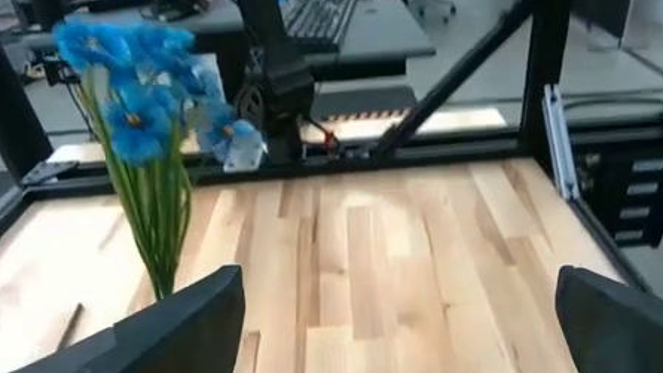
line length the surface at (115, 40) to the surface at (598, 24): 4141 mm
the surface at (115, 40) depth from viewpoint: 251 mm
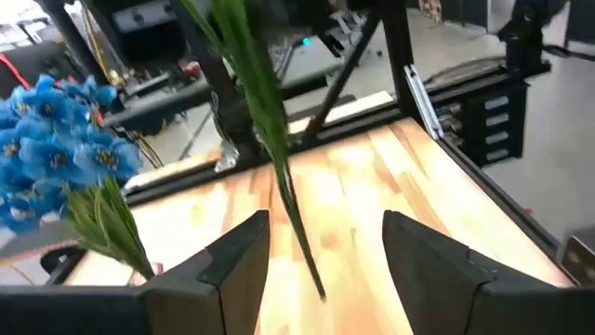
line length the surface at (152, 174) to the surface at (203, 220): 336 mm
the surface at (492, 22) depth from viewpoint: 3201 mm
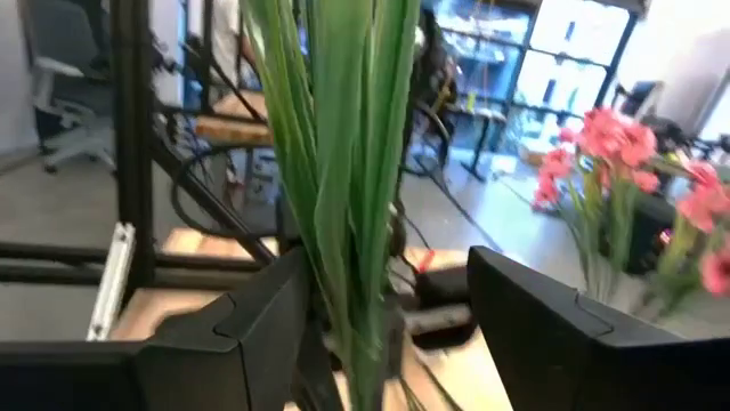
line length the surface at (602, 143) to the surface at (292, 335): 401 mm
the surface at (168, 171) depth from viewpoint: 496 mm
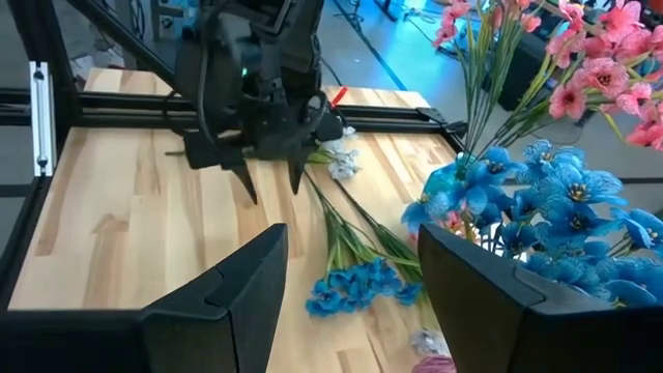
line length the surface at (445, 93) to the surface at (163, 105): 2902 mm
the surface at (539, 257) depth from viewpoint: 182 mm
